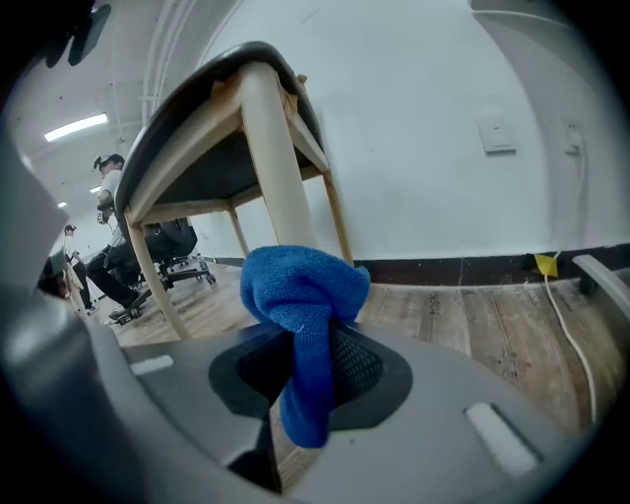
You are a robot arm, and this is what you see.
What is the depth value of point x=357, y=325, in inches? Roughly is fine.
Looks like 3 inches.
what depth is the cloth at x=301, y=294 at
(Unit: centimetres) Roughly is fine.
8 centimetres or so.
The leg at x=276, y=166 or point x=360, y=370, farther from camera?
I'd go with the leg at x=276, y=166.
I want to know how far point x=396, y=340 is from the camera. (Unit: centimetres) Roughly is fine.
That's 6 centimetres.
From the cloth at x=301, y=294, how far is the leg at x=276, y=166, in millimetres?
About 91 millimetres apart.
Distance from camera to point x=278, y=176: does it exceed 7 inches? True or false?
false
